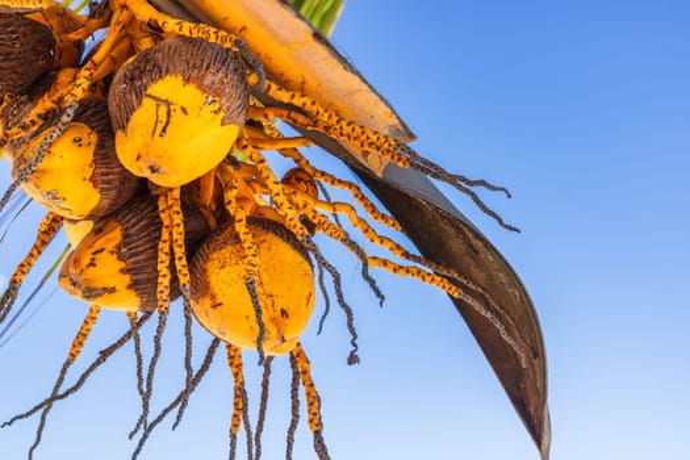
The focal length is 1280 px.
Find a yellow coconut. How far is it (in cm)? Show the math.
Location: (178, 109)
Opposite edges: (136, 174), (220, 46)
Size in pixels = √((220 - 136)² + (174 - 46)²) = 153 px
Physical size ≈ 19.0 cm
Depth = focal length · physical size / size in pixels = 1280 · 19.0 / 153 = 159.0 cm
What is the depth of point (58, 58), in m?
1.77
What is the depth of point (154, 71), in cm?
158.6
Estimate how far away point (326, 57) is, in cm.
162.4
